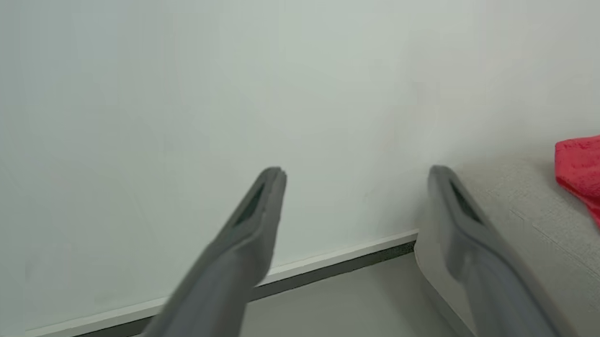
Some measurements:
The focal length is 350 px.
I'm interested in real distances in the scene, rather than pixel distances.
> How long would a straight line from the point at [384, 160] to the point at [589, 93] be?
666 millimetres.
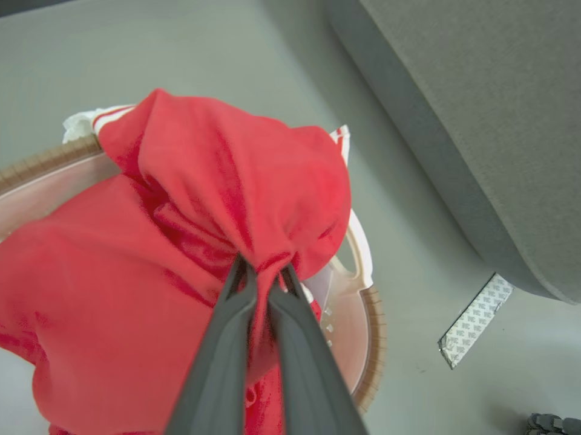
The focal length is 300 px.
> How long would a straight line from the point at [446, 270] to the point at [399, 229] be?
95 millimetres.
